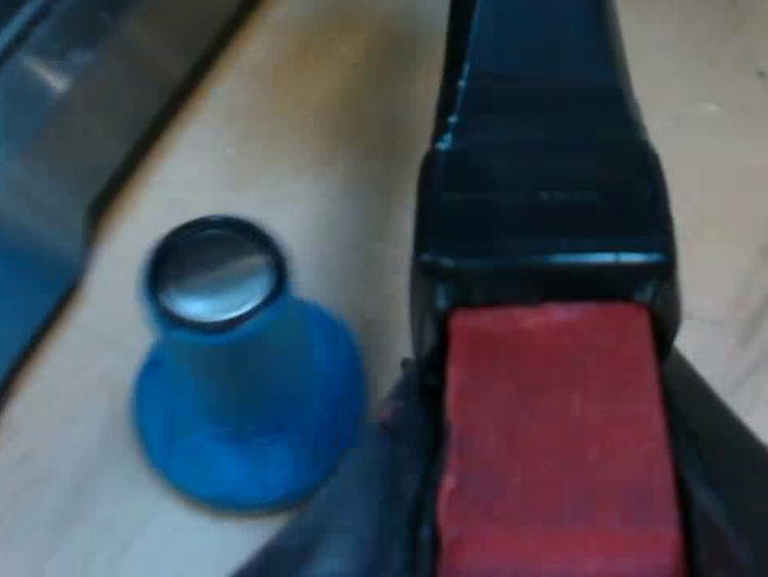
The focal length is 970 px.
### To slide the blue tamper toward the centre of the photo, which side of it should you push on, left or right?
left

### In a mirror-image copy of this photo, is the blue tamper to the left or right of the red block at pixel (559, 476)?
right

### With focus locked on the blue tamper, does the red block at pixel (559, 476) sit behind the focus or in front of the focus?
in front of the focus

